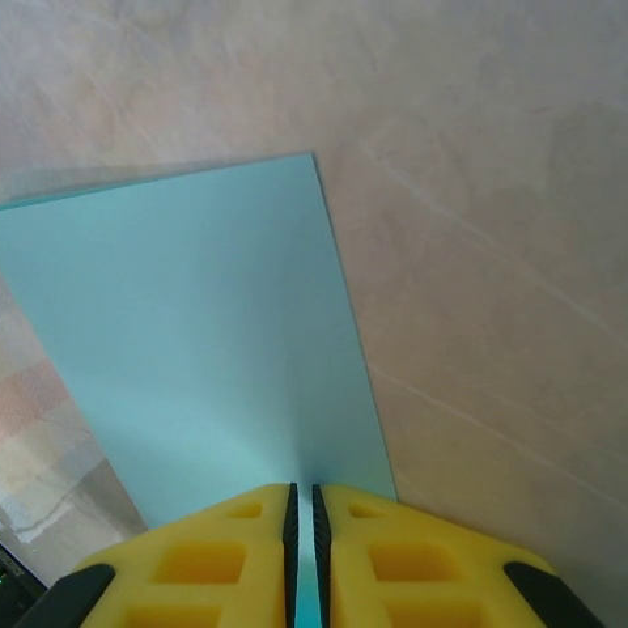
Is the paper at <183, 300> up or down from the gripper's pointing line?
up
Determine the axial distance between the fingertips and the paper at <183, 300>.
roughly 0.9 centimetres
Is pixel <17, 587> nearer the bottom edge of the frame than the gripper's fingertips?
yes
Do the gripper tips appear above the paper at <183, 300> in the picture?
no
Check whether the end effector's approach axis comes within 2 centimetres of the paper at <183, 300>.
no
